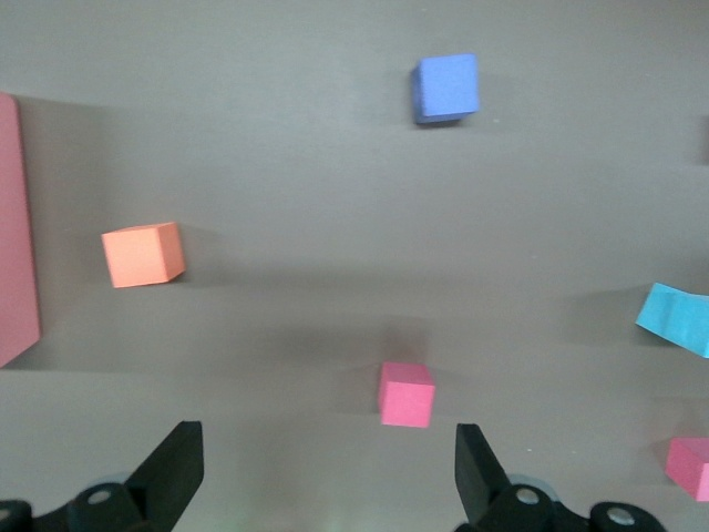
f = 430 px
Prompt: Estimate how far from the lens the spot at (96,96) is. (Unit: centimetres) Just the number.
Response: 49.2

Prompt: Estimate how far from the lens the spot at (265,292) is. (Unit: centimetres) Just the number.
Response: 55.2

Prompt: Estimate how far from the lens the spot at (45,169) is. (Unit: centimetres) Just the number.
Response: 50.8

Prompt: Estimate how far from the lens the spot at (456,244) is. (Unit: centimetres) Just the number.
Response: 54.9

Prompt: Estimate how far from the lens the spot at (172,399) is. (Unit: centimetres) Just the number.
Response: 58.0

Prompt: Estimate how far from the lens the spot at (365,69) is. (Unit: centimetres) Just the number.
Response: 49.8

